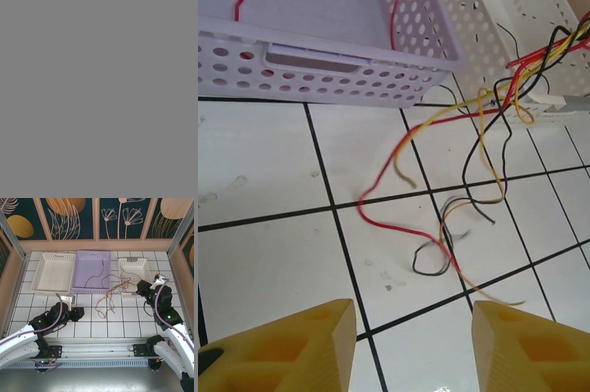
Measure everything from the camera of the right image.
In gripper-forward terms, how far away is the white tiles at [418, 355] from the tips in cm?
10.0 centimetres.
How far do I need to slide sideways to line up with the white tiles at [418, 355] in cm?
Right: 0.6 centimetres.
Up-down offset from the TCP line to the white tiles at [418, 355], per the wrist camera in cm?
Down: 14.8 centimetres.
